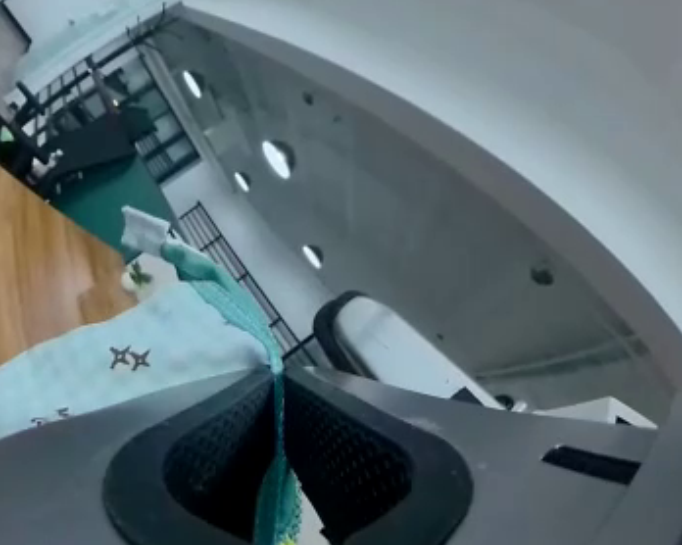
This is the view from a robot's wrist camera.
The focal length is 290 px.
Guess how far the point at (177, 2) is from the lens.
(A) 1.13 m
(B) 0.64 m
(C) 1.98 m
=> (C)
Given 10 m, is the point at (292, 202) nearer the camera than that?
(A) Yes
(B) No
=> (A)
Is it the point at (453, 55) or the point at (467, 300) that's closer to the camera?
(A) the point at (453, 55)
(B) the point at (467, 300)
=> (A)
What's the z-distance of the point at (289, 338) from the camera?
(A) 1.61 m
(B) 6.10 m
(C) 3.14 m
=> (B)
Say the depth of the point at (59, 12).
(A) 1.49 m
(B) 2.11 m
(C) 2.99 m
(D) 1.05 m
=> (B)
Distance from the point at (467, 300) to the point at (453, 55)?
(A) 6.56 m
(B) 3.63 m
=> (B)
